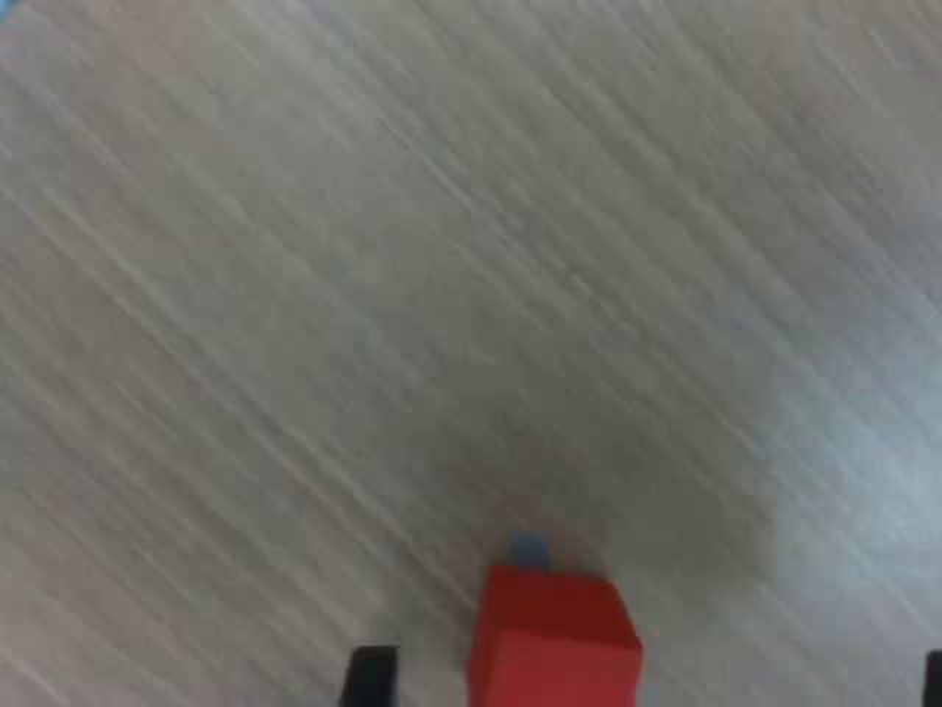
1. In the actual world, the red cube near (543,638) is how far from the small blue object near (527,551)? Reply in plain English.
3cm
